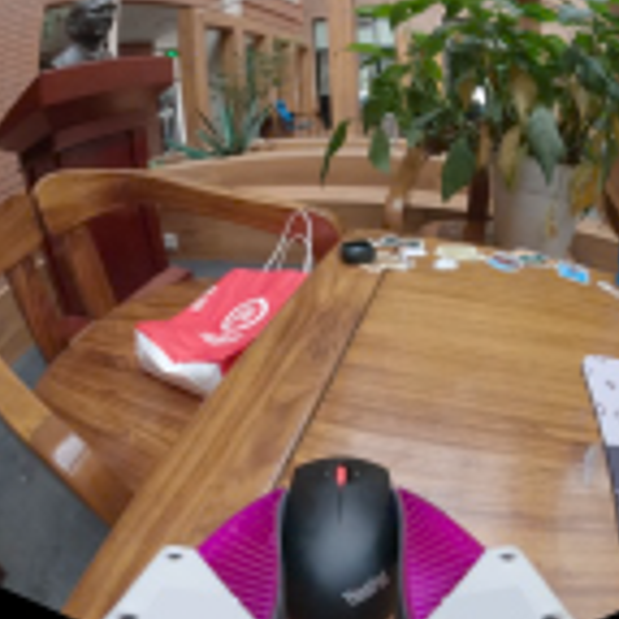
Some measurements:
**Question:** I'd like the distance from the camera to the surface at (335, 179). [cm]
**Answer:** Looks like 198.9 cm.

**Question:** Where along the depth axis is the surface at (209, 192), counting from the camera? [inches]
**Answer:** It's 30.0 in away.

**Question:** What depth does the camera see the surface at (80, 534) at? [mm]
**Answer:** Depth: 693 mm.

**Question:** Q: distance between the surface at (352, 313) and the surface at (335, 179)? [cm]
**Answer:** Estimated: 178.3 cm.

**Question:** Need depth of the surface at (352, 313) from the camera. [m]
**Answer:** Close to 0.360 m.

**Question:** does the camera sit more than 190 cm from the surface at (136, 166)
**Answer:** No

